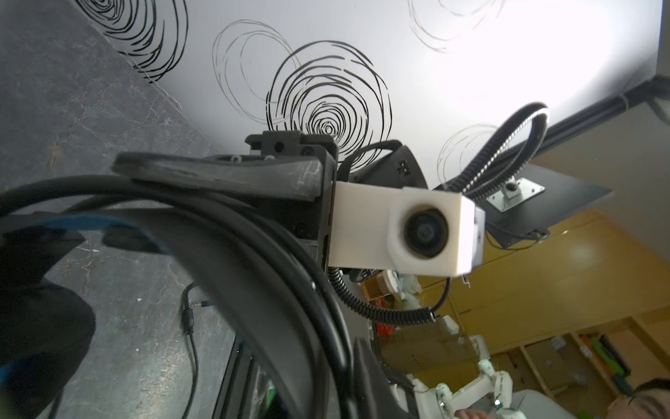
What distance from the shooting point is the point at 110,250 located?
31.2cm

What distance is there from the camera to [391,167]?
0.648ft

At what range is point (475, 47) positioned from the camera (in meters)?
0.520

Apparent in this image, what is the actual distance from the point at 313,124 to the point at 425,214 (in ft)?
1.783

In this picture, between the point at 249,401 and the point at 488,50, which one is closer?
the point at 249,401

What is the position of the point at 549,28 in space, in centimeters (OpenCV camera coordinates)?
(45.1, -35.5, 50.3)

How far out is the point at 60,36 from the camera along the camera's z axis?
38.1 cm

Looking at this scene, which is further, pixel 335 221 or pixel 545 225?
pixel 545 225

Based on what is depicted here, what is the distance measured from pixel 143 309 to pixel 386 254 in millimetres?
351

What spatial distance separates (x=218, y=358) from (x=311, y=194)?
37.5 cm

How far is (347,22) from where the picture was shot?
1.600 feet

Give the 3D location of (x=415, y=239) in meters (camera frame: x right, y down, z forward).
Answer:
(0.038, 0.013, 0.112)

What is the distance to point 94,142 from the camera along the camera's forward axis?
1.161 ft

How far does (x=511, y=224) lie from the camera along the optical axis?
23.98 inches

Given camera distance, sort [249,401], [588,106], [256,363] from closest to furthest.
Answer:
[249,401]
[256,363]
[588,106]

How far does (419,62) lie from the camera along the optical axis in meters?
0.533

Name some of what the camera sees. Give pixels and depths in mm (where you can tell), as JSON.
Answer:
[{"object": "headphones", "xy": [236, 260]}, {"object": "wall", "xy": [548, 51], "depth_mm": 526}]

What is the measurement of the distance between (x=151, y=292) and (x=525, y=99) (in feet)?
2.778
